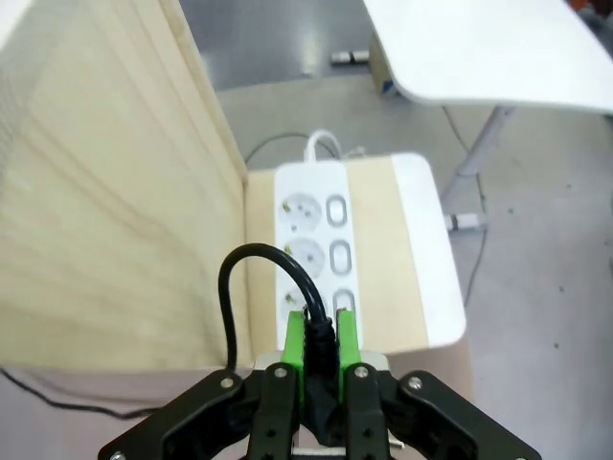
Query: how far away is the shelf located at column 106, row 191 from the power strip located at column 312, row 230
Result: 186mm
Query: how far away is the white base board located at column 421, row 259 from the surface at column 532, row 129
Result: 1649mm
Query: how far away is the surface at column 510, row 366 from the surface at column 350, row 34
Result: 1805mm
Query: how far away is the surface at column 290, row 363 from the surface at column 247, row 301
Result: 208mm
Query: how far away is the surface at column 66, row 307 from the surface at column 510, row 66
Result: 664mm
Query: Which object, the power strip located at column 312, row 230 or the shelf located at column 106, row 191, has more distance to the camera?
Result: The power strip
